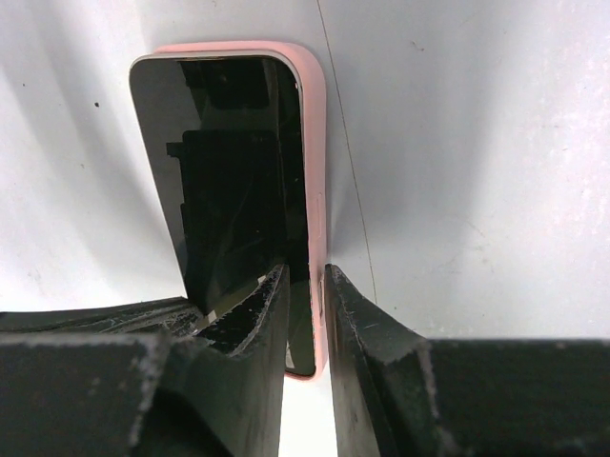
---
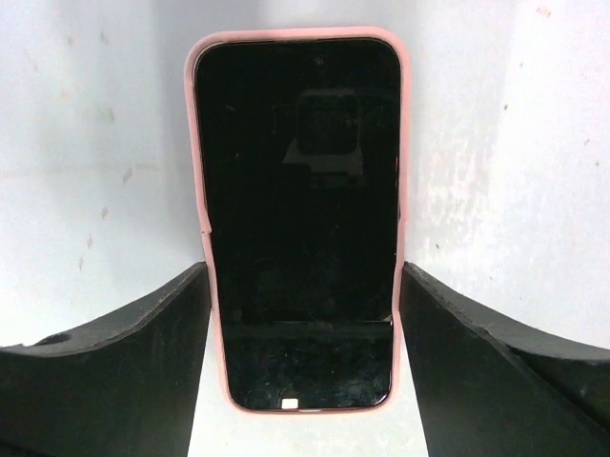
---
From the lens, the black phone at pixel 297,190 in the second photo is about 5.6 in away.
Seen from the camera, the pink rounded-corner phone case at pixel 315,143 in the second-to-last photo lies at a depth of 5.3 in.
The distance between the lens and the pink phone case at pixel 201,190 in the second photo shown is 5.7 in.
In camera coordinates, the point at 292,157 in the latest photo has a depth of 5.5 in.
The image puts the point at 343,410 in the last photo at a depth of 6.5 in.
